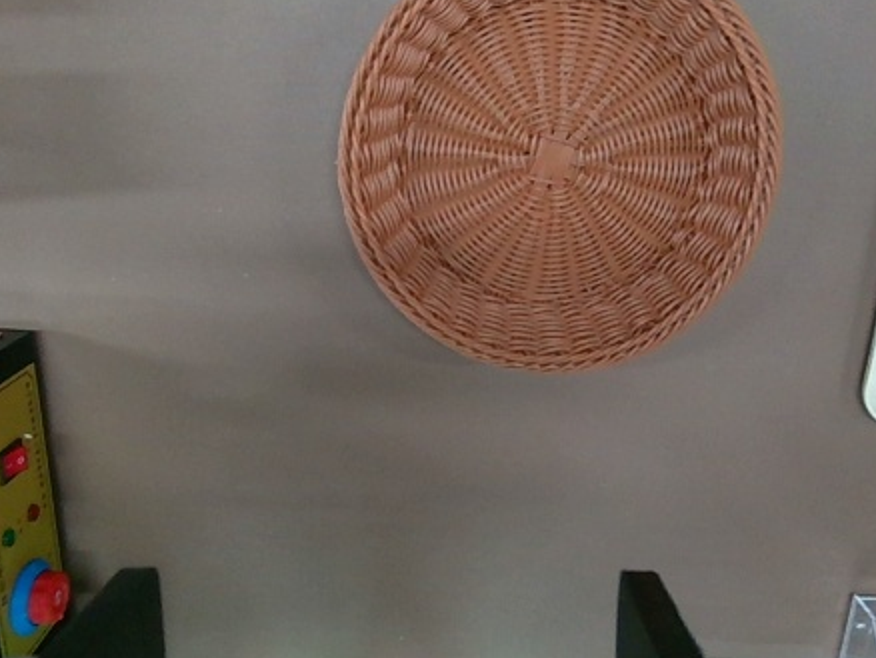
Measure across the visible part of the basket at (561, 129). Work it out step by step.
Real size ~ 28.7 cm
Edge pixels: (341, 147), (779, 147)
Apparent size = 779 - 341 = 438 px
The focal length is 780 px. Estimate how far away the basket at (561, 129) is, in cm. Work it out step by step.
Depth = focal length * real size / apparent size = 780 * 28.7 / 438 = 51.1 cm
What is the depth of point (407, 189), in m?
0.56
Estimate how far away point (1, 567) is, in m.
0.57
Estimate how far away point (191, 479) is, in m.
0.66
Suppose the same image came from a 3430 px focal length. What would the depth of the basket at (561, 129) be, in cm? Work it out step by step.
Depth = focal length * real size / apparent size = 3430 * 28.7 / 438 = 224.8 cm
